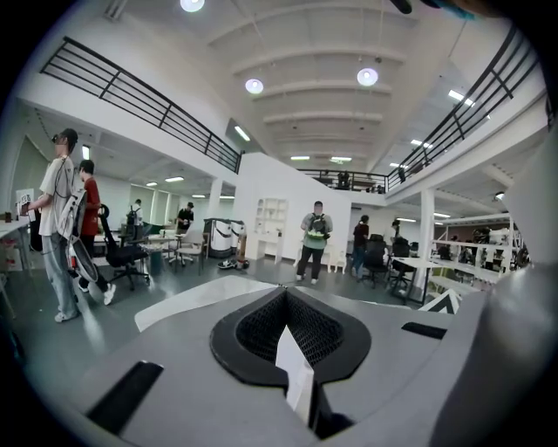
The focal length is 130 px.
The camera's distance to the surface at [161, 264] comes out to 1.90 m.
Straight-line distance, the surface at [234, 141] to the surface at [166, 170]: 3.81 m.
The depth at the surface at [253, 199] is 4.19 m.
Straight-line distance, the surface at [364, 149] to the surface at [286, 208]: 5.92 m.
Measured from the camera, the surface at [364, 149] sits behind the surface at [277, 183] by 1.91 m.
The estimated depth of the surface at [234, 141] from the camera is 5.90 m.
In camera coordinates, the surface at [286, 208] has a depth of 3.89 m.
The surface at [166, 170] is at a depth of 3.32 m.
